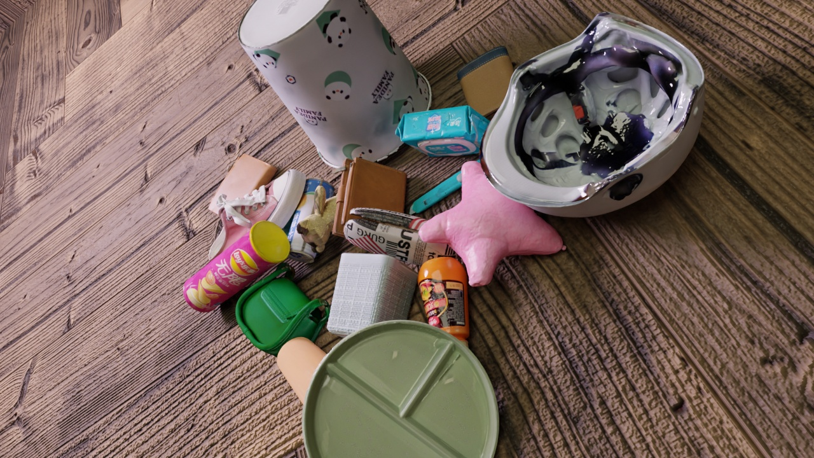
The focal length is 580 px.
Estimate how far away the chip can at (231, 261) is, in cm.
95.0
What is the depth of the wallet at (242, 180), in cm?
111.2
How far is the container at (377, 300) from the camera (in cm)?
80.8
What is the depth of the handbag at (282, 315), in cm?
89.4
